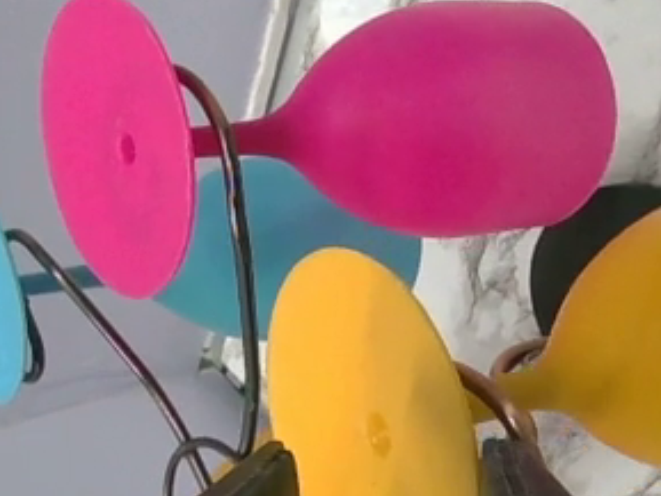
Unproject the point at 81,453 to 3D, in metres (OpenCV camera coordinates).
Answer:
(-0.202, 0.168, 0.741)

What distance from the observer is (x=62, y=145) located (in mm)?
257

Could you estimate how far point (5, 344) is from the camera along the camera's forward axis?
30.6 cm

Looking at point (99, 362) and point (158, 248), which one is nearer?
point (158, 248)

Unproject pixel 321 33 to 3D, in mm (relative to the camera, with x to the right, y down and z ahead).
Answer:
(-5, -151, 662)

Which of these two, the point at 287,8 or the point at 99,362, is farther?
the point at 99,362

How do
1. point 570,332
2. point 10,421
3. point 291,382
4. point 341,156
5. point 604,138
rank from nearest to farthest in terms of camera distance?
point 291,382, point 570,332, point 341,156, point 604,138, point 10,421

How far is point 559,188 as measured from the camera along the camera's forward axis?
307 millimetres

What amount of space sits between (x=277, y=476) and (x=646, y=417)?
113 mm

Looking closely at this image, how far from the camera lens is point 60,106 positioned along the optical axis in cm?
25.4

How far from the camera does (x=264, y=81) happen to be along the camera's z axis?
719 millimetres

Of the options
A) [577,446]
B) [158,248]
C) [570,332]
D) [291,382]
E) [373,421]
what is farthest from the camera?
[577,446]

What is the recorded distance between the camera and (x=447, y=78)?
28.6 cm

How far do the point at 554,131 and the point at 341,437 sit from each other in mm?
162

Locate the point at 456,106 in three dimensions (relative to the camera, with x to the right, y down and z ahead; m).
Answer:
(0.040, -0.044, 0.285)

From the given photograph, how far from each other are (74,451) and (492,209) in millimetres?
546

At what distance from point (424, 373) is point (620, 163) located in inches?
14.98

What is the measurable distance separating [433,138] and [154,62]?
9.6 cm

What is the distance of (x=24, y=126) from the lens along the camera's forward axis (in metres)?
0.626

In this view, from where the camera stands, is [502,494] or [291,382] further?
[291,382]

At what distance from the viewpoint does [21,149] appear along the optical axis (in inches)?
24.95

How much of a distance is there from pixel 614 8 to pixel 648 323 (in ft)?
1.085

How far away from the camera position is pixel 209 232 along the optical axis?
1.117 ft
